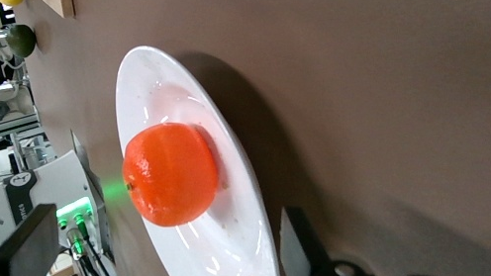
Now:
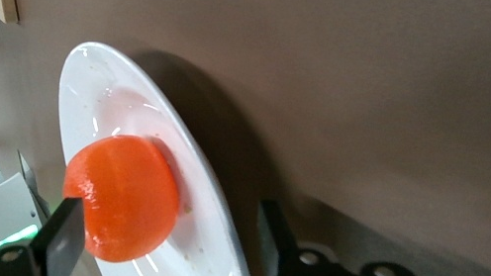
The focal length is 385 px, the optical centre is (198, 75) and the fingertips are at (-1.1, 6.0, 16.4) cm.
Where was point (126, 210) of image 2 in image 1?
[174, 184]
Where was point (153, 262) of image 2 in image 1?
[195, 230]
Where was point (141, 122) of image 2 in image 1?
[186, 112]
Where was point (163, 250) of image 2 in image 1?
[203, 220]
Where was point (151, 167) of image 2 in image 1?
[195, 150]
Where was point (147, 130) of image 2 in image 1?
[191, 118]
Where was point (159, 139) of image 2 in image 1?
[202, 127]
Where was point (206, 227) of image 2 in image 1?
[240, 201]
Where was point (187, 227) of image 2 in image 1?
[224, 200]
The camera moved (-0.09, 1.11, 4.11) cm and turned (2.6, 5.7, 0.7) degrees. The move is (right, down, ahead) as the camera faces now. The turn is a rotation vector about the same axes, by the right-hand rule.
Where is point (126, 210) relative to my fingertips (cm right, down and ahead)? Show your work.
Same point in image 1: (174, 184)
Lens distortion: small, but the point shifts too little to triangulate reliably
Depth by eye ≈ 20.1 cm
Right of the camera = (x − centre x) × depth ÷ focal length = (126 − 198) × 20.1 ÷ 385 = -3.8 cm
Down from the camera = (y − centre y) × depth ÷ focal length = (210 − 75) × 20.1 ÷ 385 = 7.0 cm
Offset = (right, down, depth) − fingertips = (-3.8, 7.0, 20.1) − (-1.1, 6.0, 16.4) = (-2.7, 1.0, 3.7) cm
Between the fingers? no
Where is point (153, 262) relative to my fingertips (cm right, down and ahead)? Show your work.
Same point in image 1: (195, 230)
Lens distortion: small, but the point shifts too little to triangulate reliably
Depth by eye ≈ 27.3 cm
Right of the camera = (x − centre x) × depth ÷ focal length = (153 − 198) × 27.3 ÷ 385 = -3.2 cm
Down from the camera = (y − centre y) × depth ÷ focal length = (262 − 75) × 27.3 ÷ 385 = 13.3 cm
Offset = (right, down, depth) − fingertips = (-3.2, 13.3, 27.3) − (-1.1, 6.0, 16.4) = (-2.1, 7.3, 10.9) cm
Between the fingers? no
